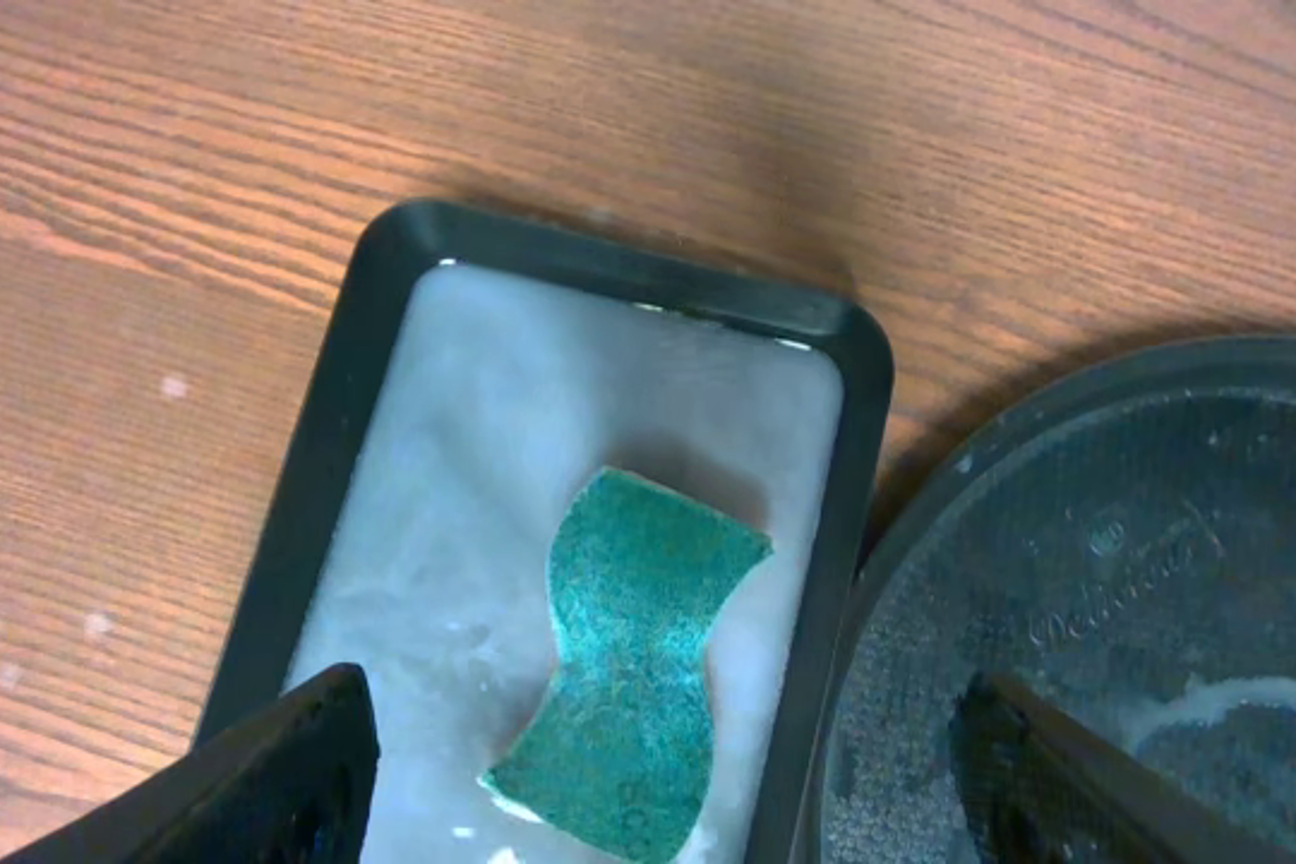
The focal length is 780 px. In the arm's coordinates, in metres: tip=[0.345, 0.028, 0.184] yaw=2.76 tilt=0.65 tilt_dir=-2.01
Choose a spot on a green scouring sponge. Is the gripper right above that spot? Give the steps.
Green scouring sponge: at (603, 769)
Spot straight below the gripper: (643, 631)
Gap right in the image ~ -0.012 m
Gap up in the image ~ -0.043 m
Image right, in the arm's axes = (cos(yaw), sin(yaw)) = (cos(2.76), sin(2.76)) = (-0.928, 0.372)
Image up, in the arm's axes = (-sin(yaw), cos(yaw)) = (-0.372, -0.928)
Move = gap right * image right + gap up * image up = -0.012 * (-0.928, 0.372) + (-0.043) * (-0.372, -0.928) = (0.027, 0.035) m
Target = tip + move = (0.345, 0.028) + (0.027, 0.035) = (0.372, 0.063) m
Distance to move = sqrt(0.027**2 + 0.035**2) = 0.044 m
Lined up (within 0.02 m)? 0.044 >= 0.02, so no
